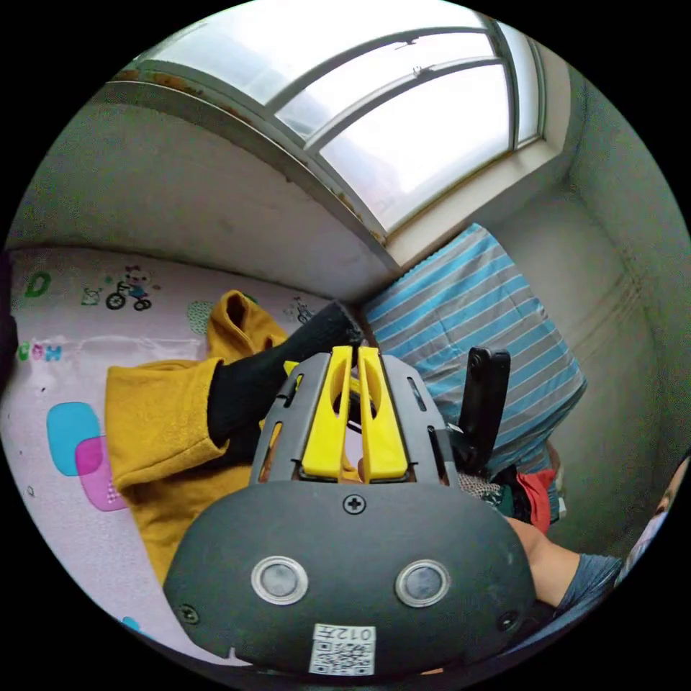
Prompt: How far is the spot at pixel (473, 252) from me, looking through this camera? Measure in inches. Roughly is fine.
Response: 40 inches.

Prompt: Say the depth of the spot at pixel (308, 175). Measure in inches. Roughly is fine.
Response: 19 inches.

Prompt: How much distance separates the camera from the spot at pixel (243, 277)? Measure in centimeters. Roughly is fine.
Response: 77 centimeters.

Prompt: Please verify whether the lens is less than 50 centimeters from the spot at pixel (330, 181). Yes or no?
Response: No.

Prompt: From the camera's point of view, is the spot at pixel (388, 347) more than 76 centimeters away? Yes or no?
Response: Yes.

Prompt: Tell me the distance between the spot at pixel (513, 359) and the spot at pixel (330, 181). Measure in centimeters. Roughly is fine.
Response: 133 centimeters.

